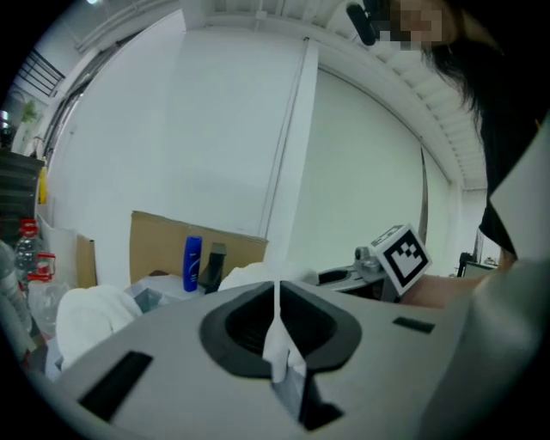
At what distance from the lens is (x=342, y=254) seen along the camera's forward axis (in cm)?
76.8

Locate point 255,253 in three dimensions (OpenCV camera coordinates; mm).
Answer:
(-72, 135, 470)

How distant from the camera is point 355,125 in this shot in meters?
0.799

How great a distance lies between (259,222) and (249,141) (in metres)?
0.346

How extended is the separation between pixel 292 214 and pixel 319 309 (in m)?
0.454

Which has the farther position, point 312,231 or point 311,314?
point 312,231

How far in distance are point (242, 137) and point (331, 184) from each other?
557 millimetres

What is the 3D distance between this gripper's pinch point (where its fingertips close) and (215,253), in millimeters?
277

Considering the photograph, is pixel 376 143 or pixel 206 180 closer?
pixel 206 180

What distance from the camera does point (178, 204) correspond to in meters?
0.445

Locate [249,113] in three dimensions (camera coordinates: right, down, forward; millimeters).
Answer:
(-117, -483, 497)

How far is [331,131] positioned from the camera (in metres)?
0.746

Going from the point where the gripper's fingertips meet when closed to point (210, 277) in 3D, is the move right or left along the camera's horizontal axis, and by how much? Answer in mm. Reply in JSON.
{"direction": "left", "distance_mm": 168}

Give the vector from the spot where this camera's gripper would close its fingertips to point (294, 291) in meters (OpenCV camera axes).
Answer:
(0.006, -0.001, -0.026)

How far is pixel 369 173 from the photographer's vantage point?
81.7 cm

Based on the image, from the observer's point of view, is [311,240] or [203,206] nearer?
[203,206]

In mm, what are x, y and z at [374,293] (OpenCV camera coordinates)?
(129, 99, 130)

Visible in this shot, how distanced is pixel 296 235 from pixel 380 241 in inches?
21.54

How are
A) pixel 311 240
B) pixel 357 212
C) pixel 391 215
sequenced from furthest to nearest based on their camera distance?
1. pixel 391 215
2. pixel 357 212
3. pixel 311 240

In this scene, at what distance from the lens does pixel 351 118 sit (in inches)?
31.25

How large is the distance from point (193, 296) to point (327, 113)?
1.250 metres

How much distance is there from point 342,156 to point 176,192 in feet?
3.123

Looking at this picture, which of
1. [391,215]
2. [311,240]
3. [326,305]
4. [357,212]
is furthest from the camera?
[391,215]

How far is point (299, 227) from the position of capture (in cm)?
69.2

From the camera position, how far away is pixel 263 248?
47.6cm

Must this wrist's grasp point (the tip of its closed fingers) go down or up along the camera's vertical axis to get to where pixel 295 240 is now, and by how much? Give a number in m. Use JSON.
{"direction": "down", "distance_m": 0.069}

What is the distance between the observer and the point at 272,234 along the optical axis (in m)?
0.494
